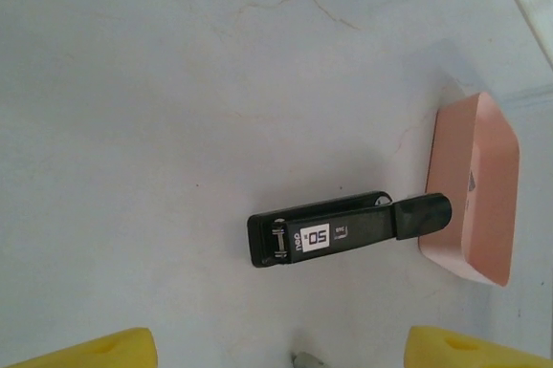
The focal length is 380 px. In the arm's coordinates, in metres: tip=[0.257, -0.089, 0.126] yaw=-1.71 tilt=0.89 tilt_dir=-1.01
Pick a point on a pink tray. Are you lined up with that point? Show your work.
Pink tray: at (487, 232)
Going straight down, the gripper lands at: (117, 295)
Gap right in the image ~ 0.405 m
Gap up in the image ~ 0.026 m
Image right, in the arm's axes = (cos(yaw), sin(yaw)) = (cos(-1.71), sin(-1.71)) = (-0.139, -0.990)
Image up, in the arm's axes = (-sin(yaw), cos(yaw)) = (0.990, -0.139)
Move = gap right * image right + gap up * image up = 0.405 * (-0.139, -0.990) + 0.026 * (0.990, -0.139) = (-0.031, -0.405) m
New position = tip + move = (0.257, -0.089) + (-0.031, -0.405) = (0.226, -0.494) m
Distance to move = sqrt((-0.031)**2 + (-0.405)**2) = 0.406 m
Lined up (within 0.02 m)? 0.406 >= 0.02, so no
